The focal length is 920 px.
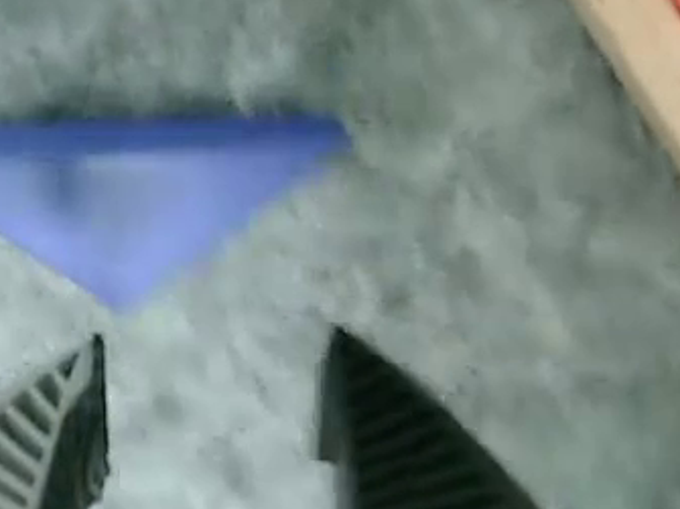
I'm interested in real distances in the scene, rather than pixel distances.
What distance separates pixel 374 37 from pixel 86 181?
0.171 ft

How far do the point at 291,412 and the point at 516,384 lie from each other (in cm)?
4.2

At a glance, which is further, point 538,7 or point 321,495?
point 321,495

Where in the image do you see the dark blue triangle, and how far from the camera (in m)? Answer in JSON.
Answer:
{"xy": [118, 195], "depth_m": 0.144}

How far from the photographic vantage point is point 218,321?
0.166 m

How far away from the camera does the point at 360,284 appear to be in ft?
0.550

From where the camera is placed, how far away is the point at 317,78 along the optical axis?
15.3 cm

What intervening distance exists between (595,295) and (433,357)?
3.0 centimetres

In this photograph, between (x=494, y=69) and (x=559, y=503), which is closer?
(x=494, y=69)

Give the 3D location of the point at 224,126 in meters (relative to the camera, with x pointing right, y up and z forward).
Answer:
(-0.019, 0.021, 0.148)

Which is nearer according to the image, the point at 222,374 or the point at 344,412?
the point at 344,412

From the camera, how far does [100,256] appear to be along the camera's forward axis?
0.149m

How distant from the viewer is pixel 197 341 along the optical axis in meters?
0.167

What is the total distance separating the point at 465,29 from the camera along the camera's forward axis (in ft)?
0.503

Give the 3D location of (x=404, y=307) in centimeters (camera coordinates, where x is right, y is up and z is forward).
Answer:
(1.1, -0.9, 17.0)

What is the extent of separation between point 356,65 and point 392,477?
0.075 meters

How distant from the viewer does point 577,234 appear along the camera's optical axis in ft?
0.555

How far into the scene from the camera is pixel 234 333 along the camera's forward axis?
168 mm
